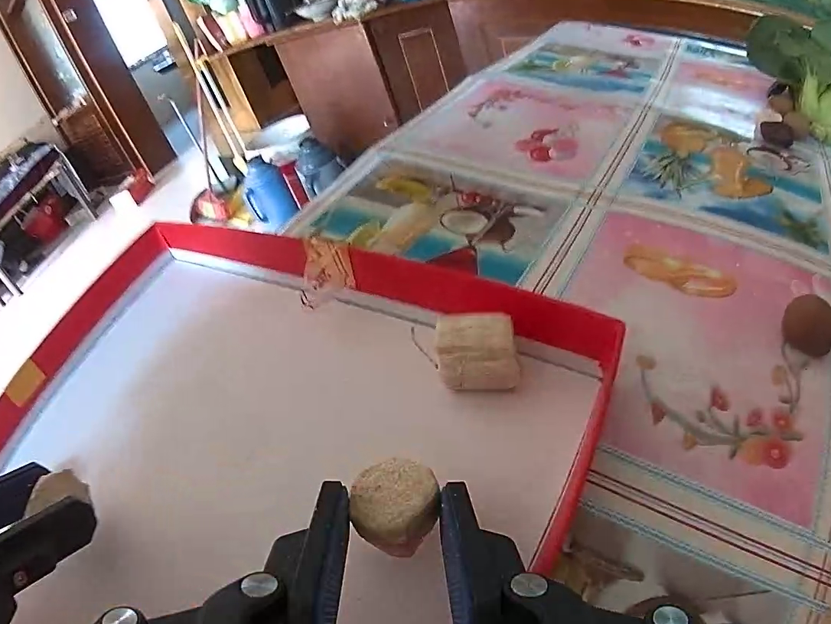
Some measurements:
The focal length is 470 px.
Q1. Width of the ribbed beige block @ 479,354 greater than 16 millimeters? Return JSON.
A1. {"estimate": true}

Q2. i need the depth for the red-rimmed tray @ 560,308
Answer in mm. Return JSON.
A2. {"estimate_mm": 145}

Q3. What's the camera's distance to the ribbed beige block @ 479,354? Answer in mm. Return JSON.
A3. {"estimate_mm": 148}

